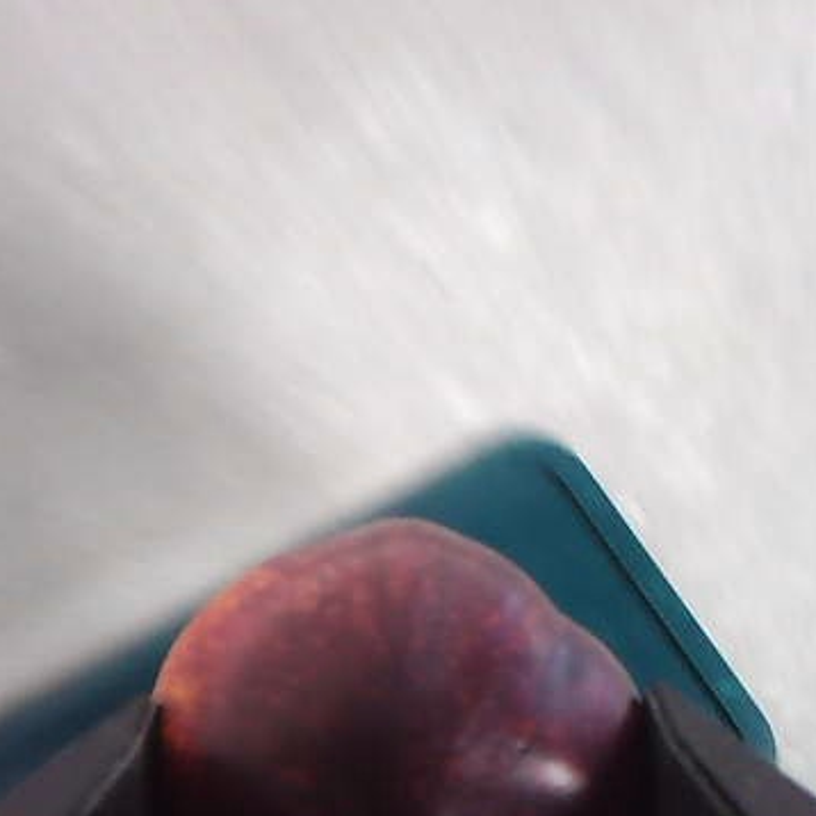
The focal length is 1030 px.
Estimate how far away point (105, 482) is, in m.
0.377
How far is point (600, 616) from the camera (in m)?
0.392
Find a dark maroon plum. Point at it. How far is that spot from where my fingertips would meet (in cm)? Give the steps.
Where the fingertips would meet: at (415, 721), depth ≈ 12.3 cm
Dark maroon plum: at (402, 803), depth ≈ 10.1 cm
Forward = object depth - fingertip depth = 10.1 - 12.3 = -2.2 cm
Right of the fingertips ≈ -0.1 cm
Down from the fingertips ≈ 0.3 cm
Total distance = √(forward² + right² + down²) = √((-2.2)² + (-0.1)² + 0.3²) = 2.2 cm
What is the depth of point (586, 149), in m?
0.472
